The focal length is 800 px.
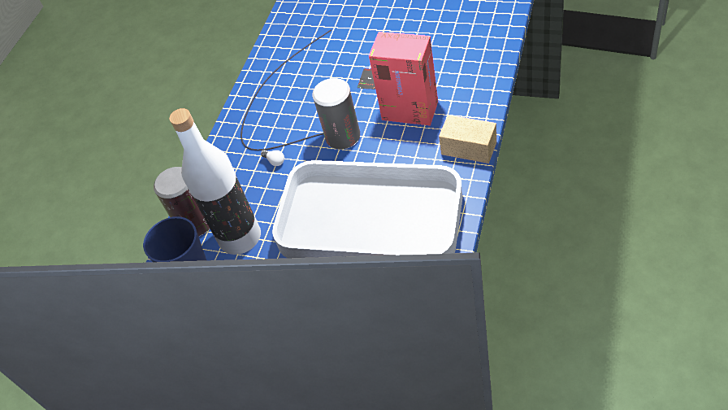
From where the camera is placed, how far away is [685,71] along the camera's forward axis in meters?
2.566

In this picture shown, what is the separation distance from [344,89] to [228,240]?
32.4 cm

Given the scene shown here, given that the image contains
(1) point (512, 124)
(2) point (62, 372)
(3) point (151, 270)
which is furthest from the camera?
(1) point (512, 124)

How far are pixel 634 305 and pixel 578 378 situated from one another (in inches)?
10.34

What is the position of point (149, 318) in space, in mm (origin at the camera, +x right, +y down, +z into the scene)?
(-234, 124, 871)

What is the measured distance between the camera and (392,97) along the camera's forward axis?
1421 mm

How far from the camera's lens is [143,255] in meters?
2.469

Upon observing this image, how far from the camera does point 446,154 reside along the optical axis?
1403 mm

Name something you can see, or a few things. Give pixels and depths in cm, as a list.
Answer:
- tray (368, 210): 135.6 cm
- bottle (215, 189): 121.3 cm
- box (468, 138): 135.5 cm

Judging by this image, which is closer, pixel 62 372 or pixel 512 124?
pixel 62 372

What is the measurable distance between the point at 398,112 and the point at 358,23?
305 millimetres

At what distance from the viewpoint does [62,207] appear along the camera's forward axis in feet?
8.682

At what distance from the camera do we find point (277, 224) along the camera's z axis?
132.5 centimetres

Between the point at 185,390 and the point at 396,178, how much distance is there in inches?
21.31

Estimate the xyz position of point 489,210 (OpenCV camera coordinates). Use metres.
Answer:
(0.372, 0.016, 2.363)

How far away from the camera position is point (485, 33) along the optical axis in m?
1.577

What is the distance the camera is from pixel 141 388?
1.029m

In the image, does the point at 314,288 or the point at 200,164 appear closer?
the point at 314,288
